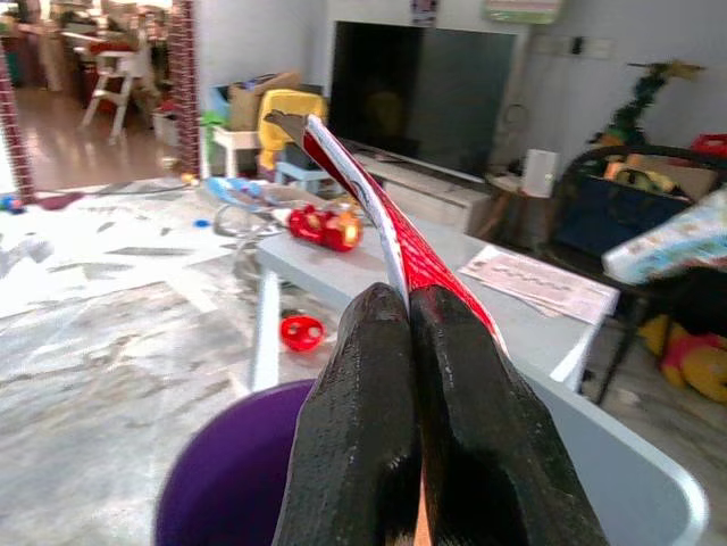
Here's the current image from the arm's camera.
At which pixel can you see any bin, and how far away, in meters? Don't guess: give "missing" if it isn't shown. -> (222, 493), 0.445 m
At what distance from the camera does the strip appear? Don't guess: give "missing" if it isn't shown. -> 0.109 m
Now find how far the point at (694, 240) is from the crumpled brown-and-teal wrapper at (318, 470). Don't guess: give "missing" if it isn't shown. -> missing
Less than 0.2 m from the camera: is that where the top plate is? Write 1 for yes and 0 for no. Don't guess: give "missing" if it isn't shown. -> missing
